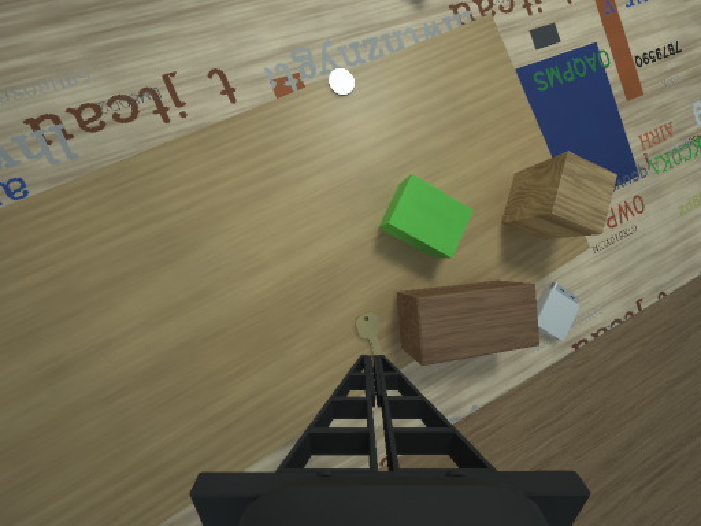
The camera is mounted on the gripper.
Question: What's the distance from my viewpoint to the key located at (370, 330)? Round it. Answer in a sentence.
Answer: The camera sees the key located at (370, 330) at a depth of 0.22 m.

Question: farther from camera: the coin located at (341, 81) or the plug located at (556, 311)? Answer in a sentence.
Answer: Of the coin located at (341, 81) and the plug located at (556, 311), the one with the larger depth is the plug.

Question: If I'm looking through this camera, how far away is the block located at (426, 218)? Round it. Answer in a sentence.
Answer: The distance from the camera to the block located at (426, 218) is 0.20 m.

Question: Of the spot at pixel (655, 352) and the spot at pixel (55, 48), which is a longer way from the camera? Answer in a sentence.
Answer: Of the spot at pixel (655, 352) and the spot at pixel (55, 48), the one with the larger depth is the spot at pixel (655, 352).

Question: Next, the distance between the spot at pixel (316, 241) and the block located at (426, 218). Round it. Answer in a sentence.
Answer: Measured point to point, the spot at pixel (316, 241) and the block located at (426, 218) are 0.09 m apart.

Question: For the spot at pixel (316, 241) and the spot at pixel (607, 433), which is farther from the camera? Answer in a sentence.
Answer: Between the spot at pixel (316, 241) and the spot at pixel (607, 433), the more distant from the lens is the spot at pixel (607, 433).

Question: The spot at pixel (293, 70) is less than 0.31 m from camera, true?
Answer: Yes.

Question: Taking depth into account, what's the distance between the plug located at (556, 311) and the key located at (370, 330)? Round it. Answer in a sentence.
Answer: The vector from the plug located at (556, 311) to the key located at (370, 330) has a length of 0.19 m.

